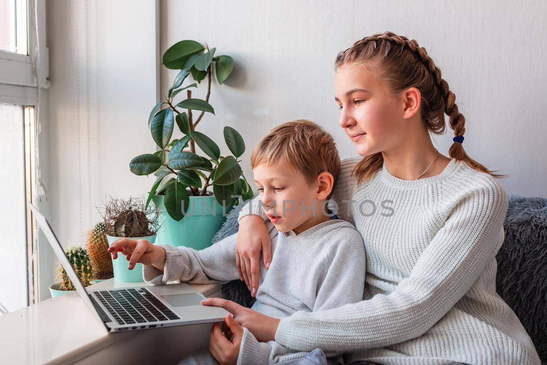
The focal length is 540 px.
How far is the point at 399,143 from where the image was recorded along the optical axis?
3.78ft

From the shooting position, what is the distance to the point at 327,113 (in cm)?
165

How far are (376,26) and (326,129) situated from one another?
330 millimetres

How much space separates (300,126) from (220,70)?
1.96ft

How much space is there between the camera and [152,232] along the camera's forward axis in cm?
149

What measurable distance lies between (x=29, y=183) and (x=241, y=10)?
0.97 meters

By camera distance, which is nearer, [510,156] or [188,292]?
[188,292]

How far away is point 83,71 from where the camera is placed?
1.94 meters

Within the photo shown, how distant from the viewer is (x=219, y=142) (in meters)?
1.82

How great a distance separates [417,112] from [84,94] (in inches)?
49.9

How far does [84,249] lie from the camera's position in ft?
5.67

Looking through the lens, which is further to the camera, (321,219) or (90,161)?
(90,161)

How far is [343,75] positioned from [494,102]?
53 centimetres

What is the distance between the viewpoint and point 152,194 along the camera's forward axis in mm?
1559

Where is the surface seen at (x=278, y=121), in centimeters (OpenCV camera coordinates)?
(2, -19, 173)

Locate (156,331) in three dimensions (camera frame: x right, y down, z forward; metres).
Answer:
(-0.24, 0.30, 1.09)

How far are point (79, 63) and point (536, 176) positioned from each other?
1.53 metres

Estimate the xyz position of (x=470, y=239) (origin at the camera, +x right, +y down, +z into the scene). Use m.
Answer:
(0.37, 0.11, 0.99)

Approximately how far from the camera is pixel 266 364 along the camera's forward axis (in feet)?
3.27

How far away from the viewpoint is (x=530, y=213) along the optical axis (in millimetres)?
1215

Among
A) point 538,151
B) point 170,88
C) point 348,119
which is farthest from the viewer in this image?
point 170,88

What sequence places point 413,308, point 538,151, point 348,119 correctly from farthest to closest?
point 538,151 > point 348,119 > point 413,308

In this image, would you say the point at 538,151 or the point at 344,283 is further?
the point at 538,151
